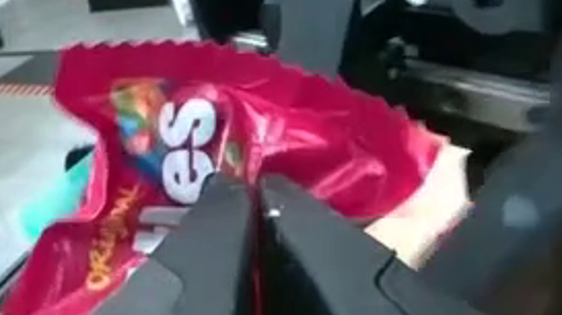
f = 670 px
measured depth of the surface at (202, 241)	0.080 m
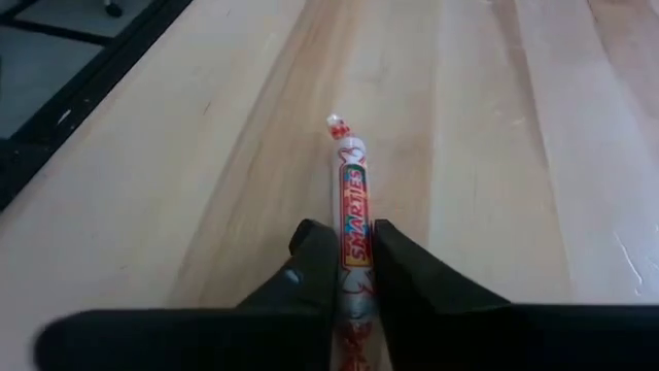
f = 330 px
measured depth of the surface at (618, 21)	0.142 m
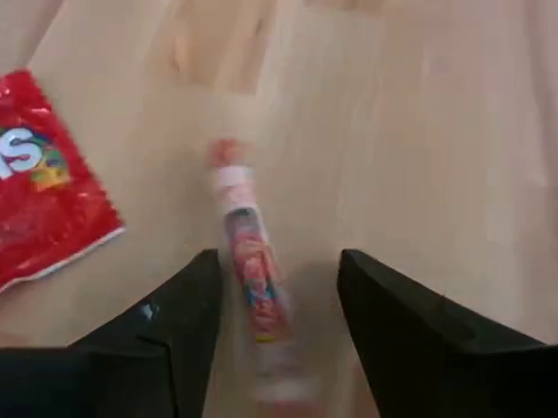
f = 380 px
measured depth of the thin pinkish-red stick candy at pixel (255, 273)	0.109 m
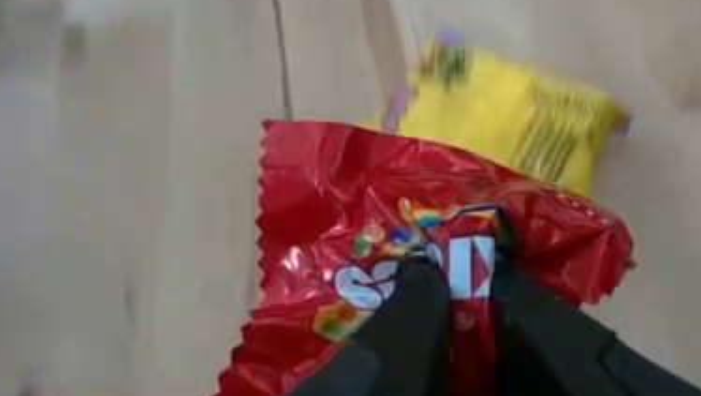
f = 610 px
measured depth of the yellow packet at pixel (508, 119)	0.177 m
